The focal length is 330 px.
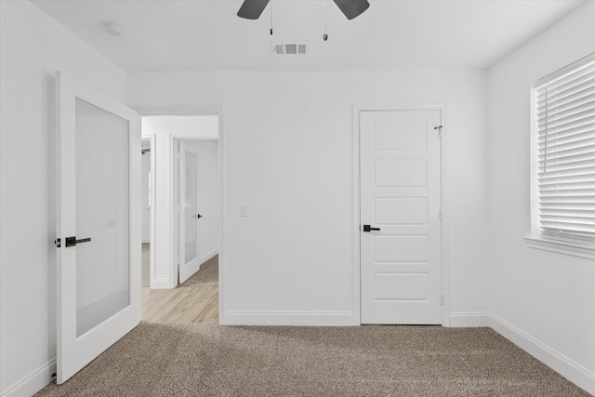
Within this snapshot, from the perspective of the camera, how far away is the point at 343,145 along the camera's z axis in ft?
10.5

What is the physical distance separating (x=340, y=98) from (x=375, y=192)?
99 cm

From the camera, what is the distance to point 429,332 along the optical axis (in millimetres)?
3025

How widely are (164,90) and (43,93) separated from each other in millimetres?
1158

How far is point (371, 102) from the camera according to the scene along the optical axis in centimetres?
319

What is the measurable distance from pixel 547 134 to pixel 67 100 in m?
3.47

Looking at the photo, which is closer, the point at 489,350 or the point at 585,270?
the point at 585,270

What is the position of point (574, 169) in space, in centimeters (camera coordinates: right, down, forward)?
(189, -20, 222)

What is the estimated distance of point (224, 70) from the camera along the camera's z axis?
10.5 ft

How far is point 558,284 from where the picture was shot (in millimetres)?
2340

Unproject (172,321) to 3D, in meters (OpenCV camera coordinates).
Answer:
(-1.27, 1.25, 3.31)

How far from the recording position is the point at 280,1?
83.3 inches

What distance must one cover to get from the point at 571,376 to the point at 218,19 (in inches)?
136

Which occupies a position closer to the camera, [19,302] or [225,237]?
[19,302]

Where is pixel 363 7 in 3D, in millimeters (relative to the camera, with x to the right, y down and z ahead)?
(311, -903, 1545)

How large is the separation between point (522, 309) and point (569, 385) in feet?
2.08

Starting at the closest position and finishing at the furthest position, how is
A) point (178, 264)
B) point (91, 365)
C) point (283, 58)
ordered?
point (91, 365) → point (283, 58) → point (178, 264)

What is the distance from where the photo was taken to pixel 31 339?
2098mm

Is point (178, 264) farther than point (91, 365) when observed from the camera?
Yes

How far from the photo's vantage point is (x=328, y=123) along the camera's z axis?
3.20 metres

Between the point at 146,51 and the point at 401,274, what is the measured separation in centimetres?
308

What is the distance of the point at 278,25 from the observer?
95.2 inches

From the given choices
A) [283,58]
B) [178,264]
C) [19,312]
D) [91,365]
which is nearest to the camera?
[19,312]
